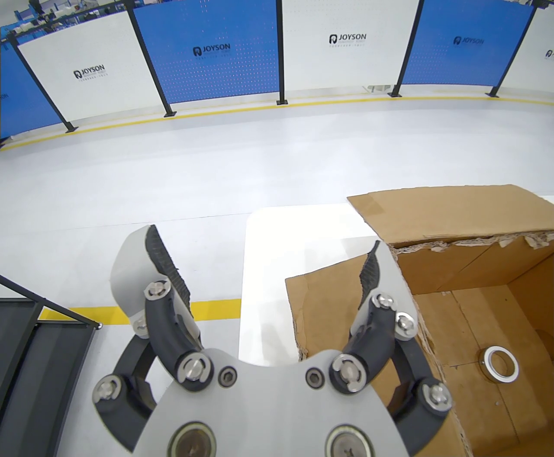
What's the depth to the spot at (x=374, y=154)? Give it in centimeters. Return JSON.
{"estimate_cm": 177.8}
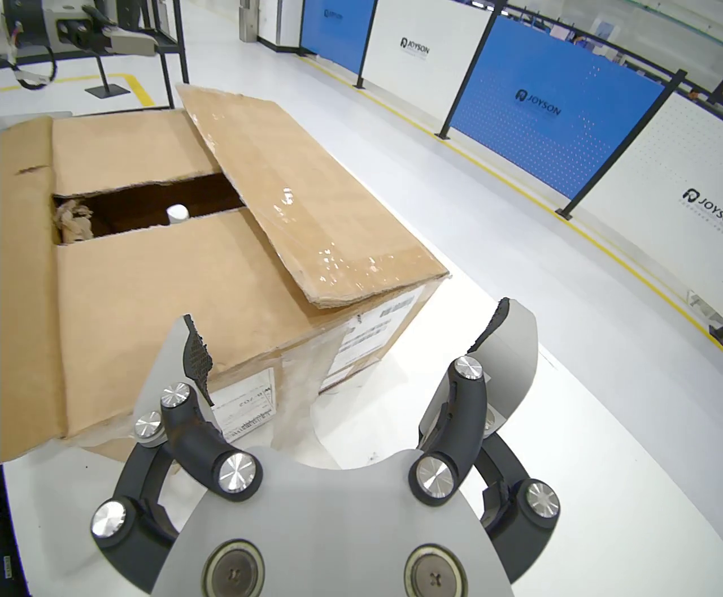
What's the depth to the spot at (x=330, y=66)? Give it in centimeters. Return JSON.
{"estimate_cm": 358.5}
